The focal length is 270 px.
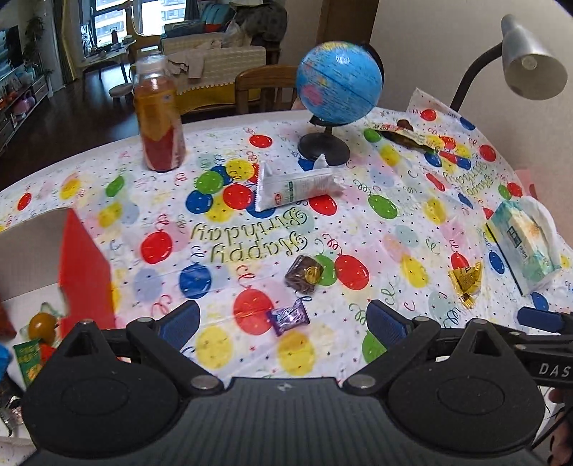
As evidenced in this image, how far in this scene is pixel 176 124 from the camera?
0.360 m

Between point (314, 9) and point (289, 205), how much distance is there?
2.028m

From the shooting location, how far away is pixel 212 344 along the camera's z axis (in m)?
0.251

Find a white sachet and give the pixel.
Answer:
(295, 186)

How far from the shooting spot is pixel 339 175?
43.7 centimetres

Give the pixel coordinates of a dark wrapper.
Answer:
[406, 134]

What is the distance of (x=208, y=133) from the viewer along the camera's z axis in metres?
0.483

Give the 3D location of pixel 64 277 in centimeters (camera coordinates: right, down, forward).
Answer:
(-18.0, 3.2, 16.4)

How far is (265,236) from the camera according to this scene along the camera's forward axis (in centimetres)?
34.3

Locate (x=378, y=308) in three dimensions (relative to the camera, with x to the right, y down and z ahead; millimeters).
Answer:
(47, 34, 123)

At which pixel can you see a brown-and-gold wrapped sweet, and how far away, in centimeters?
[304,274], 28.5 centimeters

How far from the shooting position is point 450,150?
1.703 ft

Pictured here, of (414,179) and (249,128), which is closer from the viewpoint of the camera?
(414,179)

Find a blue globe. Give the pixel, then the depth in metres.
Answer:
(338, 82), 0.322 metres

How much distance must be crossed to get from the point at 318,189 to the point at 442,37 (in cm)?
81.3

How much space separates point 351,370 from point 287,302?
0.102 meters

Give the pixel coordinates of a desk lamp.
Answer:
(529, 68)

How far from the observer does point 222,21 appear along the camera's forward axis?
207.8cm

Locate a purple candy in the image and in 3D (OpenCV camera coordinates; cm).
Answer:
[287,317], at (0.4, 8.1, 27.2)

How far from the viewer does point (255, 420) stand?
1.85 inches

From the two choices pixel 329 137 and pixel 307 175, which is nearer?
pixel 307 175

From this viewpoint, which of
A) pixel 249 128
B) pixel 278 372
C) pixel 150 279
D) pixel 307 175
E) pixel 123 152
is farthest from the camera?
pixel 249 128

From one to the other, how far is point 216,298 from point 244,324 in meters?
0.042
